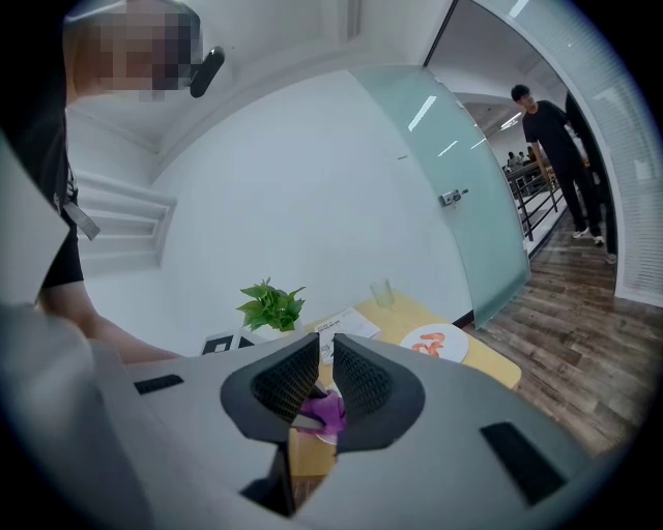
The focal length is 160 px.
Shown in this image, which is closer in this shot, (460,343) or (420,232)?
(460,343)

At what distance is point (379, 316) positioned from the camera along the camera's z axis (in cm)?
52.9

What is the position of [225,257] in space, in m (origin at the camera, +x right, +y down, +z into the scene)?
(-0.766, -0.024, 1.030)

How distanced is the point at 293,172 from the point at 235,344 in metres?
1.10

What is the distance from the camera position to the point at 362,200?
967mm

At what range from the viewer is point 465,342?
23.6 cm

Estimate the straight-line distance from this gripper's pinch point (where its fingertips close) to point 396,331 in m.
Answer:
0.39

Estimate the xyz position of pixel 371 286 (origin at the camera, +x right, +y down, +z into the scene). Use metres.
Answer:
(0.162, 0.100, 0.592)

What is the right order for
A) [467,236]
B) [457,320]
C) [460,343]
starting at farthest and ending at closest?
[457,320] → [467,236] → [460,343]

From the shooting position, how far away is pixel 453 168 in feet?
2.96

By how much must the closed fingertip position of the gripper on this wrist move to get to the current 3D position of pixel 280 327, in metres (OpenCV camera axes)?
(-0.164, 0.180, 0.399)

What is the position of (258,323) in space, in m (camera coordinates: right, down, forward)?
(-0.228, 0.203, 0.459)

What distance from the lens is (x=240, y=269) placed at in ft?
3.37

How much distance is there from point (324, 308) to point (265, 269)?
1.568 ft

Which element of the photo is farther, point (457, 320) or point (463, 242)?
point (457, 320)

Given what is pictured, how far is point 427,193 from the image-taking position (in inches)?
37.20

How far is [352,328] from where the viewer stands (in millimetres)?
502

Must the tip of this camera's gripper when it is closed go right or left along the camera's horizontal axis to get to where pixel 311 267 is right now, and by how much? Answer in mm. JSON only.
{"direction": "left", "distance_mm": 111}

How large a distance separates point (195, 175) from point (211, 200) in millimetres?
365

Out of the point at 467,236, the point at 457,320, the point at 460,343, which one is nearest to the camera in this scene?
the point at 460,343

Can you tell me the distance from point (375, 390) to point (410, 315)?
0.46 meters

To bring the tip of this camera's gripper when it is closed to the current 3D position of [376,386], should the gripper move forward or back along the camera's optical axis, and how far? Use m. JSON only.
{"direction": "back", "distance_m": 0.044}

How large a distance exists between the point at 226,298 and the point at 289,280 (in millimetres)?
541

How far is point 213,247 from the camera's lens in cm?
103.1

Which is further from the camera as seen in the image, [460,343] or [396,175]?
[396,175]

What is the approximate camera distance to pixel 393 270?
980mm

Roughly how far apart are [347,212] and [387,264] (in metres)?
0.42
